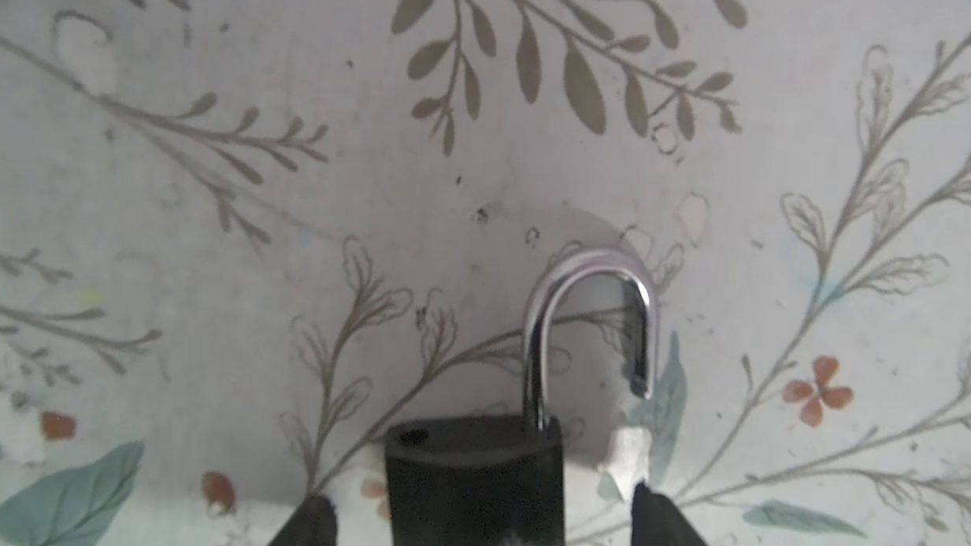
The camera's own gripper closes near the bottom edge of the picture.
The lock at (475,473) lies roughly 0.5 inches from the fingertips.
